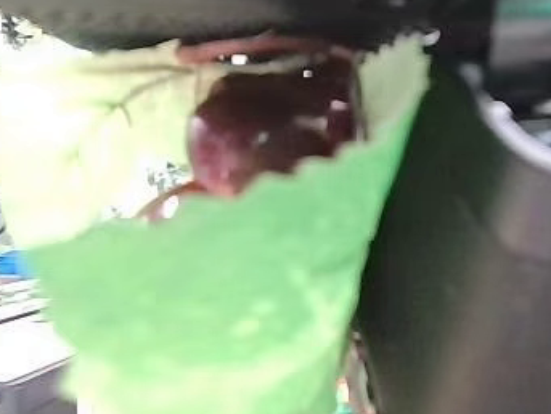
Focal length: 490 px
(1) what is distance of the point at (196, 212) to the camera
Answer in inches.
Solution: Roughly 2.4 in.
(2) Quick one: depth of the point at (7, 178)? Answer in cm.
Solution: Roughly 7.3 cm.
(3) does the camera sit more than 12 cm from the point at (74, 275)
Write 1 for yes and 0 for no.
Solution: 0
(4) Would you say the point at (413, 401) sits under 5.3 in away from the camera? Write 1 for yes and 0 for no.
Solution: 1
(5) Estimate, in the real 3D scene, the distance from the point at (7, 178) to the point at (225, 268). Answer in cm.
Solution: Roughly 4.0 cm.
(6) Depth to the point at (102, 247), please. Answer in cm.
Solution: Roughly 6.2 cm.
